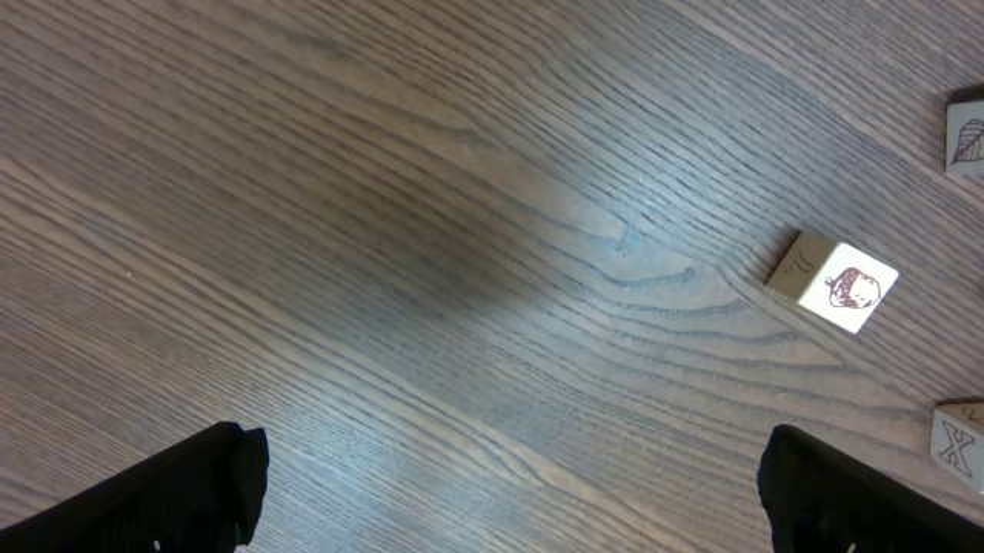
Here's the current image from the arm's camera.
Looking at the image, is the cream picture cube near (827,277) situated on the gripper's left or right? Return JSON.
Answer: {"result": "right"}
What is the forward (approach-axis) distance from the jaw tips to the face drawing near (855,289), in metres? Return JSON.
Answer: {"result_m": 0.113}
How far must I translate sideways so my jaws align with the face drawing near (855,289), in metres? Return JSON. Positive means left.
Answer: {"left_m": -0.151}
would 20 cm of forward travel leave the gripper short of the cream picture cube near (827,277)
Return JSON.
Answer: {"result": false}
